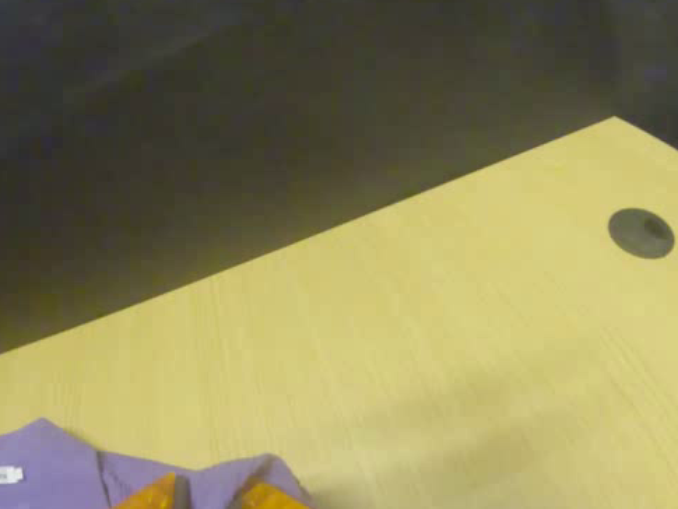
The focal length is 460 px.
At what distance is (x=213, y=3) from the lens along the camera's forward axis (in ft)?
0.70

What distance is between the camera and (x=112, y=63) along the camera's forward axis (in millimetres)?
216

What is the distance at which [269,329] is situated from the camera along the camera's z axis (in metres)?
0.29

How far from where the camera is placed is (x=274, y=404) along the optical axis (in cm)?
24.3

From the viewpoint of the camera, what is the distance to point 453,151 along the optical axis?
34.8cm

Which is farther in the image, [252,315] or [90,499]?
[252,315]

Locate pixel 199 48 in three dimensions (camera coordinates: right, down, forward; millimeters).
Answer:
(-73, -139, 230)

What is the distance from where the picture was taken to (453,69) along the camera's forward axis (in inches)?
11.78

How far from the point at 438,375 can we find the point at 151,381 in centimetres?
18.6

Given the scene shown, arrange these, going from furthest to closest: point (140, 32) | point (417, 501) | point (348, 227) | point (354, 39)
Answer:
1. point (348, 227)
2. point (354, 39)
3. point (140, 32)
4. point (417, 501)

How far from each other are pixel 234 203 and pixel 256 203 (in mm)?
16

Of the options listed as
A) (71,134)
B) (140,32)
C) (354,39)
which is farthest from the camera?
(354,39)

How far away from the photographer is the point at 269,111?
0.27 meters

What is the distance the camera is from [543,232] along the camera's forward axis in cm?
30.2

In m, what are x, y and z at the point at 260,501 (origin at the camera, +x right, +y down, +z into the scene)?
(-0.017, 0.081, 0.111)

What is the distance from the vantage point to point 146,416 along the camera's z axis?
0.25 meters

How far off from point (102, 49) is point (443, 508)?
329mm

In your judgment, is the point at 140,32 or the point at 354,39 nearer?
the point at 140,32

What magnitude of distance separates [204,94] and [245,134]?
41 mm

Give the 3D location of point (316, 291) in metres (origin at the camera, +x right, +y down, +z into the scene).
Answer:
(-0.015, 0.029, 0.308)

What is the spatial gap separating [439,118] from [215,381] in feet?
0.87

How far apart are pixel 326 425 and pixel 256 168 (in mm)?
191

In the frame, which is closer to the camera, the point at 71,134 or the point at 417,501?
the point at 417,501
